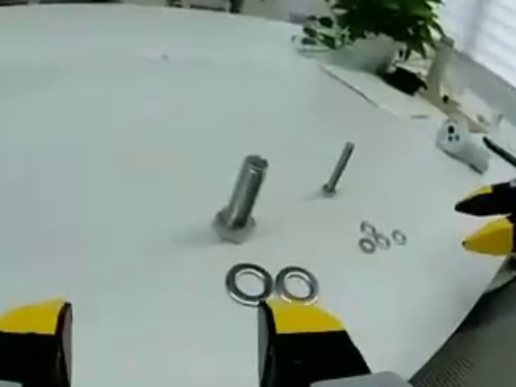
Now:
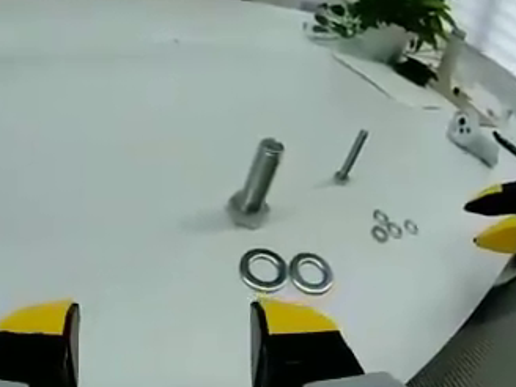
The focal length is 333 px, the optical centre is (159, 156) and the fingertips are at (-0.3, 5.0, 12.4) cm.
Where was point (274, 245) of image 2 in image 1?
[260, 259]
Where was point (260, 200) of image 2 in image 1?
[246, 215]
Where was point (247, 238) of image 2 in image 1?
[233, 253]
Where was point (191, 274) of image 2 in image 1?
[178, 289]
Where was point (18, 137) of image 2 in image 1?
[7, 155]
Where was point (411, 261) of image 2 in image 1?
[399, 271]
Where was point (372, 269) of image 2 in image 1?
[360, 281]
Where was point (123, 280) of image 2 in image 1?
[113, 294]
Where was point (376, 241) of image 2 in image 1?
[364, 252]
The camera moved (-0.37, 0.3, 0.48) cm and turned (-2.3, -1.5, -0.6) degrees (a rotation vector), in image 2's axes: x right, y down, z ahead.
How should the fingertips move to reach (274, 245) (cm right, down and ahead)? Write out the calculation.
Same point in image 1: (260, 259)
Lens distortion: small
With the camera's turn undone = (260, 259) rotated by (2.3, 1.5, 0.6) degrees = (267, 246)
Shift in x = 267 - 274 = -7 px, too small to triangulate
Depth by eye ~ 23.7 cm
Right of the camera ~ 8.7 cm
Down from the camera ~ 6.7 cm
From the fingertips = (right, down, depth) - fingertips = (8.7, 6.7, 23.7) - (-0.3, 5.0, 12.4) = (9.0, 1.7, 11.3) cm
Would closing now pinch that exact spot? no
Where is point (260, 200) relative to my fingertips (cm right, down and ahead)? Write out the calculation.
Same point in image 1: (246, 215)
Lens distortion: small
With the camera's turn undone = (246, 215) rotated by (2.3, 1.5, 0.6) degrees = (254, 203)
Shift in x = 254 - 260 = -6 px, too small to triangulate
Depth by eye ~ 24.2 cm
Right of the camera ~ 7.6 cm
Down from the camera ~ 3.3 cm
From the fingertips = (right, down, depth) - fingertips = (7.6, 3.3, 24.2) - (-0.3, 5.0, 12.4) = (7.9, -1.7, 11.8) cm
Would closing now pinch that exact spot? no
